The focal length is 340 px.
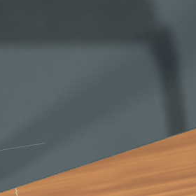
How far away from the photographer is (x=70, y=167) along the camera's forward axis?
130 mm

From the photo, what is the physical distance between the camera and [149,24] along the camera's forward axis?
0.106m

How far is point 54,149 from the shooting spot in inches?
4.95

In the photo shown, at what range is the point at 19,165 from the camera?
0.420 feet
